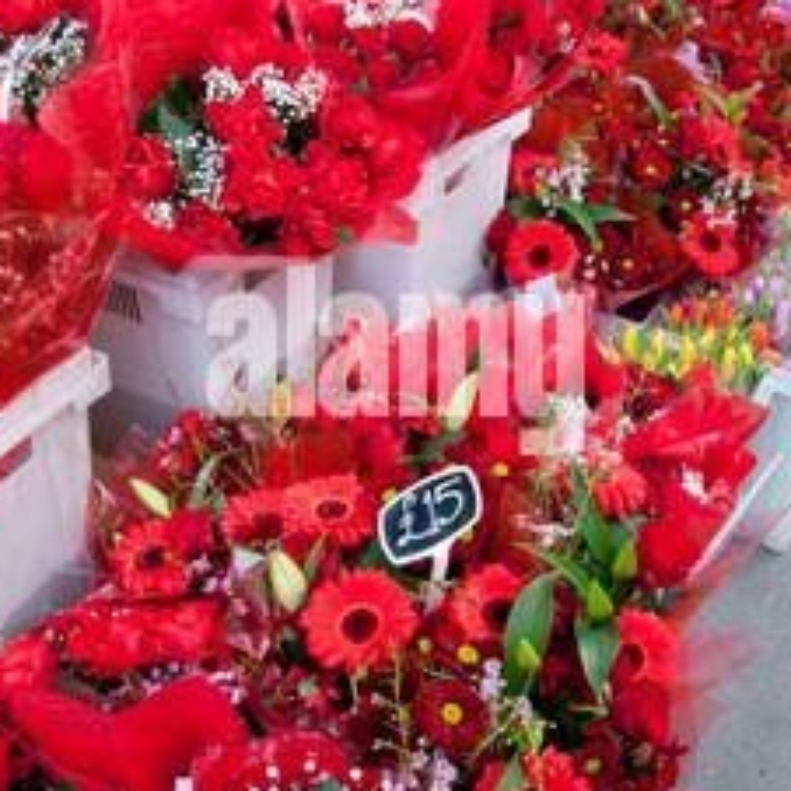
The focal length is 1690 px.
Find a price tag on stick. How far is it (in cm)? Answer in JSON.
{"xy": [432, 519], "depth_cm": 119.0}
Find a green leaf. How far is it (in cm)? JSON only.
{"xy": [526, 631], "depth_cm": 125.2}
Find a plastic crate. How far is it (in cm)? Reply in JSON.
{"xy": [204, 337], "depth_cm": 149.0}
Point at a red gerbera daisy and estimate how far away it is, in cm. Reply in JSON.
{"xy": [358, 617], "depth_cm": 124.3}
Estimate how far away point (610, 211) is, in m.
1.895
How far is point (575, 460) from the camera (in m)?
1.361
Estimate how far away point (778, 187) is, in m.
1.948
